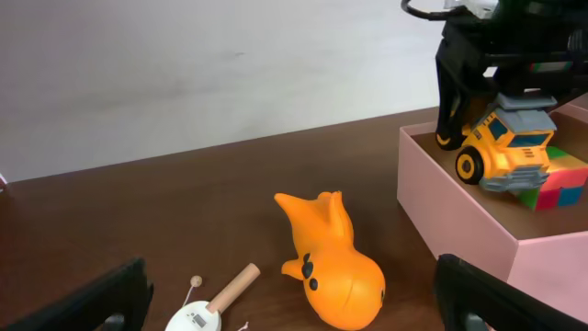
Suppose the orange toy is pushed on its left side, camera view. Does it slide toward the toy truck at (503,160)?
yes

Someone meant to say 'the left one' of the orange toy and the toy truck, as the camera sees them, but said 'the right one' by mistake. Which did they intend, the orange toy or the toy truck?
the orange toy

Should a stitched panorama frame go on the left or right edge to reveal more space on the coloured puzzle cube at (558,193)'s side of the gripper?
right

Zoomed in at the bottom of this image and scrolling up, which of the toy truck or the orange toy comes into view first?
the orange toy

